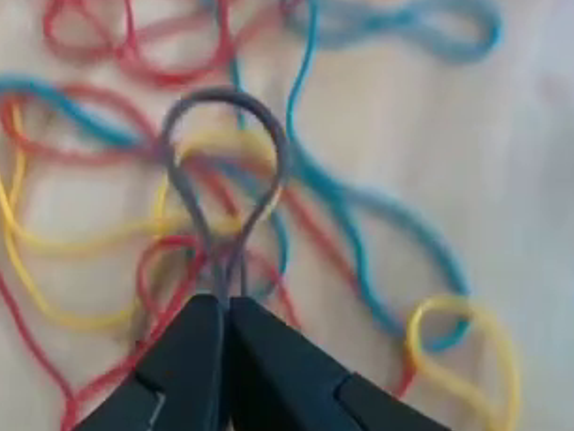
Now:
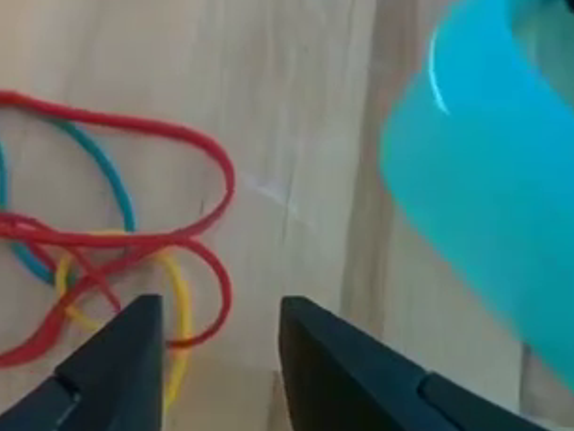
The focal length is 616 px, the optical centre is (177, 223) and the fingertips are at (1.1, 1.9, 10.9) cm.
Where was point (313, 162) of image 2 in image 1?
out of view
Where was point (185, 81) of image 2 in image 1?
[497, 195]
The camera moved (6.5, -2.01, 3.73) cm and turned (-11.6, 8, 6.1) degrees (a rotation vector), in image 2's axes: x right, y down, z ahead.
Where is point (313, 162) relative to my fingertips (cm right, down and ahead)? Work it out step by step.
Match in image 1: out of view, so can't triangulate
Estimated depth ≈ 14.7 cm
Right of the camera = (x − centre x) × depth ÷ focal length = (313 − 177) × 14.7 ÷ 616 = 3.2 cm
Down from the camera = (y − centre y) × depth ÷ focal length = (162 − 223) × 14.7 ÷ 616 = -1.5 cm
From the fingertips = (right, down, depth) − fingertips = (3.2, -1.5, 14.7) − (1.1, 1.9, 10.9) = (2.1, -3.4, 3.8) cm
If I closed now, would that point be between the fingertips? no
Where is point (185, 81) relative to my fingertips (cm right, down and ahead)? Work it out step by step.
Match in image 1: (497, 195)
Lens distortion: small
With the camera's turn undone = (497, 195) rotated by (11.6, -8, -6.1) degrees = (392, 44)
Disparity in x = 392 − 185 = 207 px
Pixels from centre = 392 − 177 = 215 px
Depth = (focal length × move right − pixels from centre × move ahead) ÷ disparity = (616 × 6.5 − 215 × 3.73) ÷ 207 = (4004 − 801.95) ÷ 207 = 3202.05 ÷ 207 = 15.5 cm
Right of the camera = (x − centre x) × depth ÷ focal length = (185 − 177) × 15.5 ÷ 616 = 0.2 cm
Down from the camera = (y − centre y) × depth ÷ focal length = (81 − 223) × 15.5 ÷ 616 = -3.6 cm
From the fingertips = (right, down, depth) − fingertips = (0.2, -3.6, 15.5) − (1.1, 1.9, 10.9) = (-0.9, -5.5, 4.6) cm
If I closed now, would that point be between the fingertips? no
